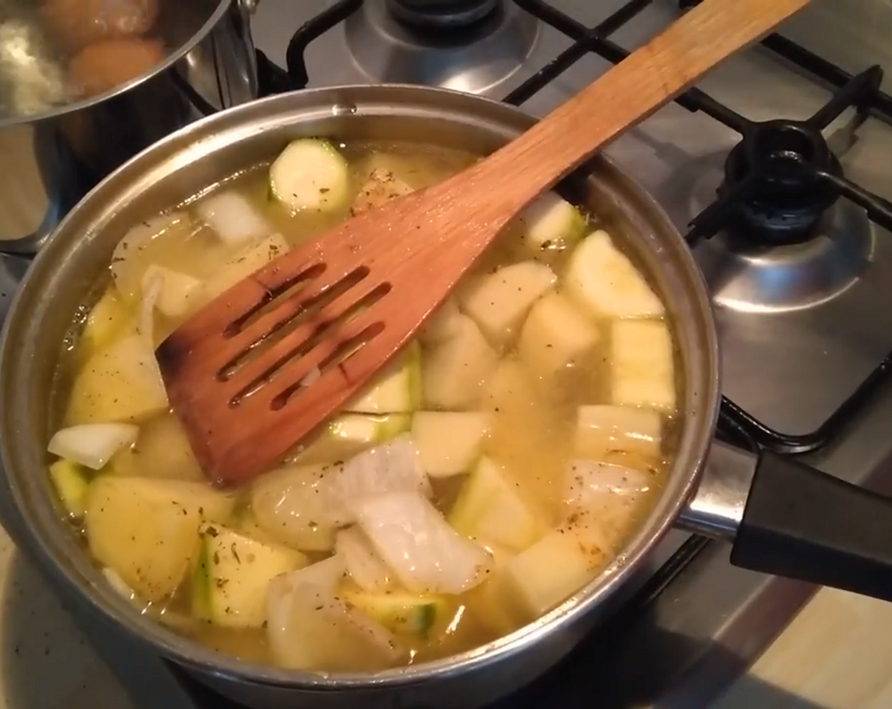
Q: Could you check if the white onion piece at pixel (332, 492) is closer to the camera than 300 mm? (Y/N)
A: N.
Q: dist the white onion piece at pixel (332, 492) to the potato piece with skin at pixel (149, 529)?
A: 62 mm.
Q: For the log: distance between the onion slice at pixel (422, 544) and the spot at (419, 364)?
A: 74 mm.
Q: Compute the norm of the vector from the spot at (394, 219) to the spot at (479, 520).
A: 113 mm.
